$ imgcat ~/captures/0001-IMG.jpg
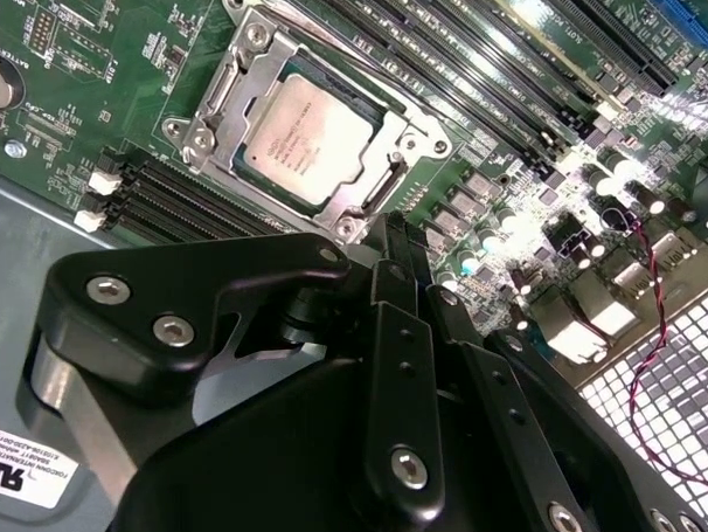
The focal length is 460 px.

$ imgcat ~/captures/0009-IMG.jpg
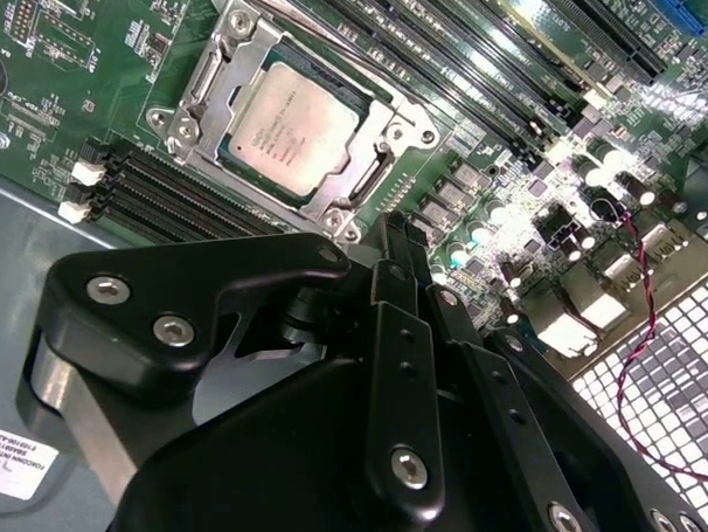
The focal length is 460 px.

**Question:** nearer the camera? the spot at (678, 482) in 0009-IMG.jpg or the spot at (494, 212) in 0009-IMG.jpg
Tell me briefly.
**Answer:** Should be the spot at (678, 482) in 0009-IMG.jpg.

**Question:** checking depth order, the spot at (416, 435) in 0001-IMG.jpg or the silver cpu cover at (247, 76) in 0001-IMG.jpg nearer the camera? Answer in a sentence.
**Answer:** The spot at (416, 435) in 0001-IMG.jpg is in front.

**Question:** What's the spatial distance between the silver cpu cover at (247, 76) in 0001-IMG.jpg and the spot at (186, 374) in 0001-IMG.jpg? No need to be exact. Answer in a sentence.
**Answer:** I get 0.13 m.

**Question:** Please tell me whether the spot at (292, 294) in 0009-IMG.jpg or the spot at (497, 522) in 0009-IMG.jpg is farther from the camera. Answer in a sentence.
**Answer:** I'd go with the spot at (292, 294) in 0009-IMG.jpg.

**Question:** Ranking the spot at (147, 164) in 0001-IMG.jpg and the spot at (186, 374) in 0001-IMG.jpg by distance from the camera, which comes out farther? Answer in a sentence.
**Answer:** That's the spot at (147, 164) in 0001-IMG.jpg.

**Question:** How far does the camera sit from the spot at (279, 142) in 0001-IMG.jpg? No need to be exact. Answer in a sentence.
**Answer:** It's roughly 0.18 m from the lens.

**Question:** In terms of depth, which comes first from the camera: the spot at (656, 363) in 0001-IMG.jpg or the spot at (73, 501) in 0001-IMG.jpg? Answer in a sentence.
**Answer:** That would be the spot at (73, 501) in 0001-IMG.jpg.

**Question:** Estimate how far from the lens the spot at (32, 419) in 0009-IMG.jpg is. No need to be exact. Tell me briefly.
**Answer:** Maybe 0.08 m.

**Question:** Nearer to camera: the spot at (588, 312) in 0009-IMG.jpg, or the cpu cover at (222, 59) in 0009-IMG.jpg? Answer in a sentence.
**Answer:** It looks like the cpu cover at (222, 59) in 0009-IMG.jpg is nearer.

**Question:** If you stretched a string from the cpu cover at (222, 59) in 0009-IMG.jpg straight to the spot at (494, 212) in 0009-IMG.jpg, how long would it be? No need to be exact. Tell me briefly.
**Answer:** About 0.12 m, straight-line.

